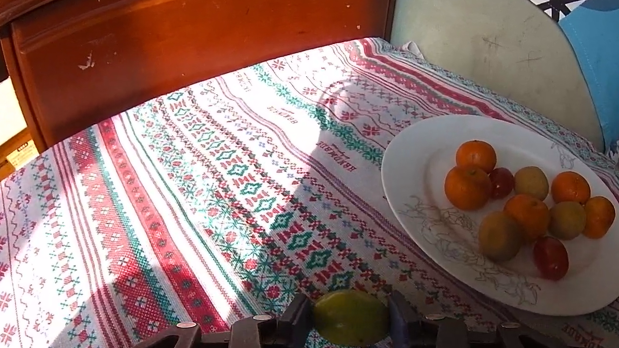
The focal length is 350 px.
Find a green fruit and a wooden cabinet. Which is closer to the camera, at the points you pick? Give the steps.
Green fruit: at (351, 316), depth ≈ 13.1 cm
Wooden cabinet: at (201, 21), depth ≈ 26.1 cm
Depths: 13.1 < 26.1
Closer to the camera: green fruit
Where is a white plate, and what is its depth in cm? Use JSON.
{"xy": [407, 175], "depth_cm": 23.2}
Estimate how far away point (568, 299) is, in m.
0.168
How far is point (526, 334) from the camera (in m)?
0.086
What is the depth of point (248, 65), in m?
0.327
